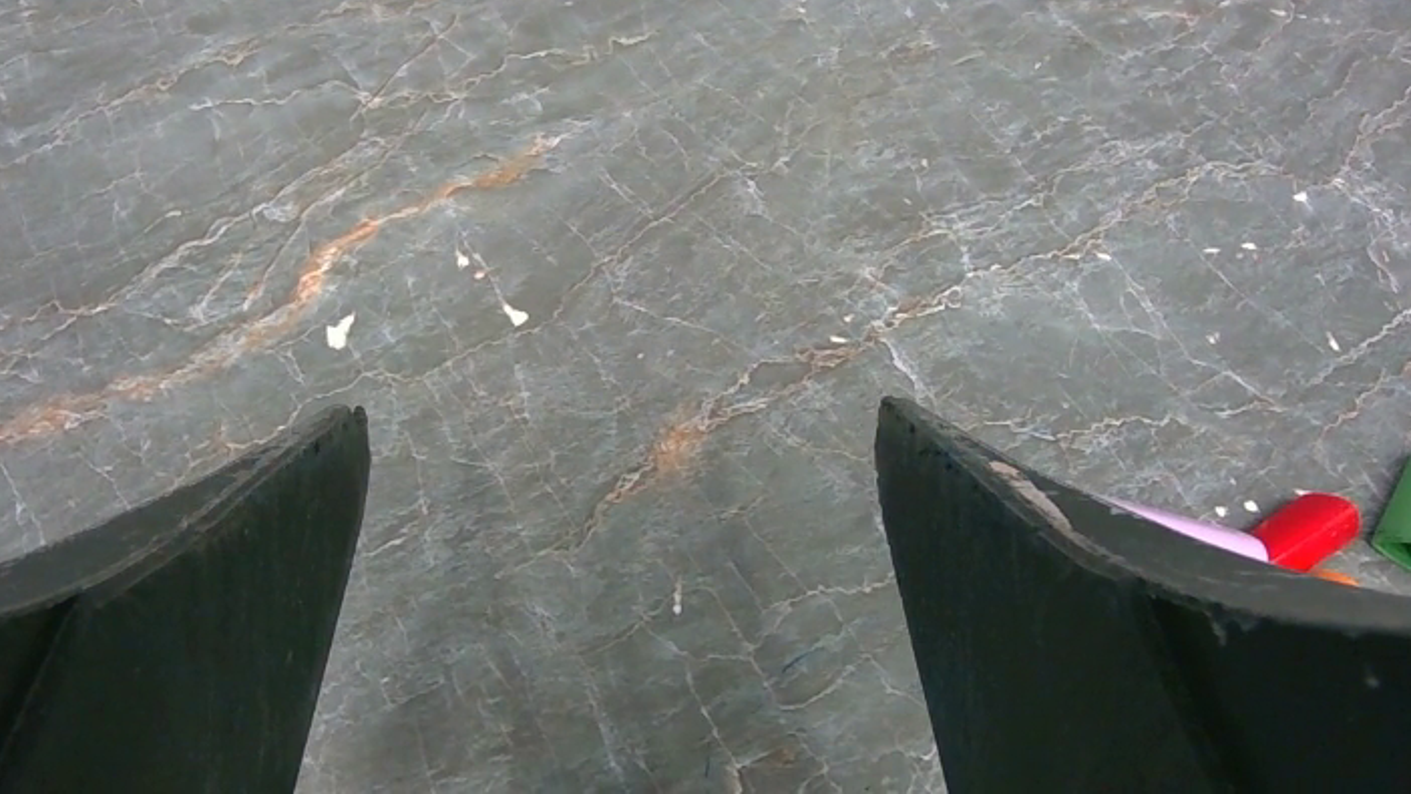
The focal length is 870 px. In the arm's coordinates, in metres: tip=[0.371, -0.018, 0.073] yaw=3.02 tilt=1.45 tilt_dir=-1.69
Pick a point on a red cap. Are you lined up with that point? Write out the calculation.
Red cap: pixel (1309, 527)
Spot straight below the gripper: (640, 539)
Gap right in the image ≈ 0.148 m
Gap up in the image ≈ -0.003 m
Image right, in the arm's axes = (cos(yaw), sin(yaw)) = (cos(3.02), sin(3.02)) = (-0.993, 0.121)
Image up, in the arm's axes = (-sin(yaw), cos(yaw)) = (-0.121, -0.993)
Move = gap right × image right + gap up × image up = 0.148 × (-0.993, 0.121) + (-0.003) × (-0.121, -0.993) = (-0.147, 0.021) m
Goal = tip + move = (0.371, -0.018) + (-0.147, 0.021) = (0.224, 0.003) m
Length of the move = √((-0.147)² + 0.021²) = 0.148 m
Lined up (within 0.02 m)? 0.148 ≥ 0.02, so no
